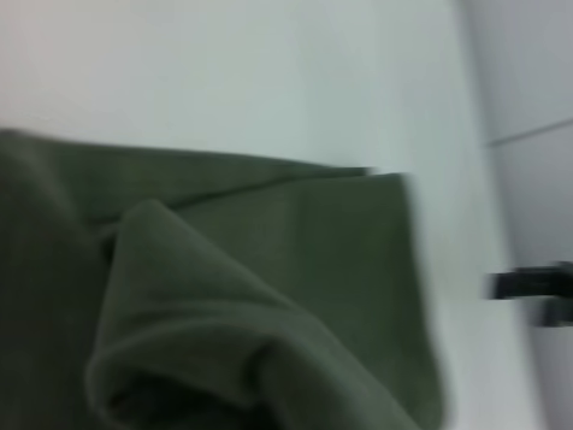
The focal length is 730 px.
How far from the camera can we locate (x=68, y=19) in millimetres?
330

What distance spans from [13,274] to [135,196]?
0.274 feet

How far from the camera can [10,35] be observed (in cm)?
30.0

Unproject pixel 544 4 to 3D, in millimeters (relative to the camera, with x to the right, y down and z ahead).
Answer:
(305, -249, 886)

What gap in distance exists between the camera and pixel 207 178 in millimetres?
384

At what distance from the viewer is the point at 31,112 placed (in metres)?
0.30

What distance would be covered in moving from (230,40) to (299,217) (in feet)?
0.38

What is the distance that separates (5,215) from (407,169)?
44.2 cm

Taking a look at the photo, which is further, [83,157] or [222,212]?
[222,212]

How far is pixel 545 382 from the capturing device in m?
0.90

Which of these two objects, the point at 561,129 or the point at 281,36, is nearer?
the point at 281,36

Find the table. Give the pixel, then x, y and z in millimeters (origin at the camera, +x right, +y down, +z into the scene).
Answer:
(200,31), at (-48, -103, 415)

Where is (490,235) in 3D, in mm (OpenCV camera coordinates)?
(229, 23, 831)

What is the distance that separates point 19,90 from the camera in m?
0.30

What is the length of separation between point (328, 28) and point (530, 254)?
47.6cm

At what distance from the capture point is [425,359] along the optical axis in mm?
557

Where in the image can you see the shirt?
(200, 333)

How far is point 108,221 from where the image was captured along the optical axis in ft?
1.01

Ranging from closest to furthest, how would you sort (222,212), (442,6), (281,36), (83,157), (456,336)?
(83,157) < (222,212) < (281,36) < (456,336) < (442,6)
